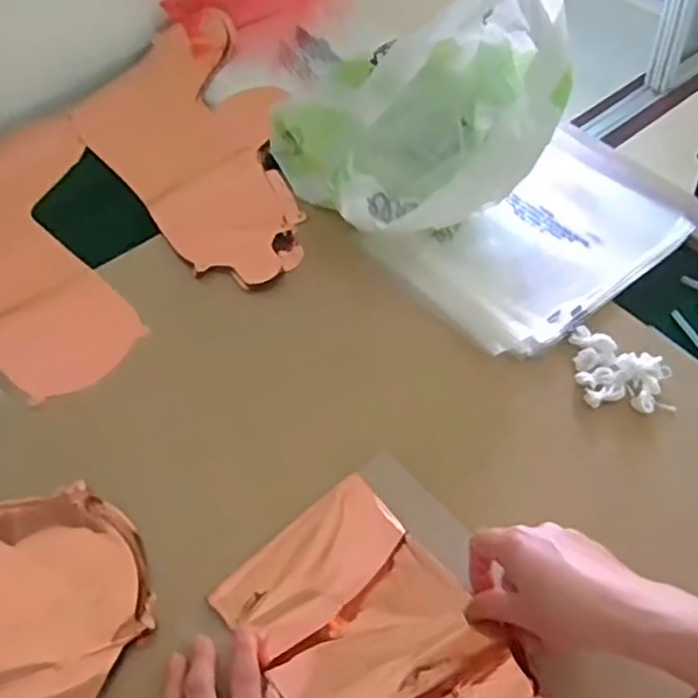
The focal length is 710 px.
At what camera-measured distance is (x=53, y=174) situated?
0.80 metres

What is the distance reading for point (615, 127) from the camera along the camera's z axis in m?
2.16

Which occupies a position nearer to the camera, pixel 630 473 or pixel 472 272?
pixel 630 473

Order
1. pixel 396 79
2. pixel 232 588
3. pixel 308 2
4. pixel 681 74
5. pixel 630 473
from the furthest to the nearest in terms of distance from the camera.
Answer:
pixel 681 74 > pixel 308 2 > pixel 396 79 > pixel 630 473 > pixel 232 588

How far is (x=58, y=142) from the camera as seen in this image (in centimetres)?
83.0

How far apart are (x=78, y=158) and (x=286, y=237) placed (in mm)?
292

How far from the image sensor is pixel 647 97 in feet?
6.78

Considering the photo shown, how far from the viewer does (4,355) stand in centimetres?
62.9

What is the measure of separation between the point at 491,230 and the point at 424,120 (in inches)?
7.32

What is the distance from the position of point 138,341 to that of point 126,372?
0.03 m

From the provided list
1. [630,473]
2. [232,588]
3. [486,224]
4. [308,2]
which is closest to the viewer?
[232,588]

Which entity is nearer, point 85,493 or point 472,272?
point 85,493

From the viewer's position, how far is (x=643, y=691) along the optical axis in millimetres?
394

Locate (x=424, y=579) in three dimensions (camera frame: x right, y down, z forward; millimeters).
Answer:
(51, 157, 472)

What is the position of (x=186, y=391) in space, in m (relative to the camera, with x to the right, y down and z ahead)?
(-0.138, 0.037, 0.606)

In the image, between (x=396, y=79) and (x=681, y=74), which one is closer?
(x=396, y=79)

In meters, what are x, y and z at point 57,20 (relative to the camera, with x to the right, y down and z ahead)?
(-0.343, -0.387, 0.869)

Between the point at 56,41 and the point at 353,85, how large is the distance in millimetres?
446

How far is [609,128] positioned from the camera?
2.16 metres

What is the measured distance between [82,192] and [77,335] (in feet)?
0.69

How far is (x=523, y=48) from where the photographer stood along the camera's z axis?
0.64m

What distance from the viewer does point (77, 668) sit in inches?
17.91

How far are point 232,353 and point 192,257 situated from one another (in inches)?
4.39
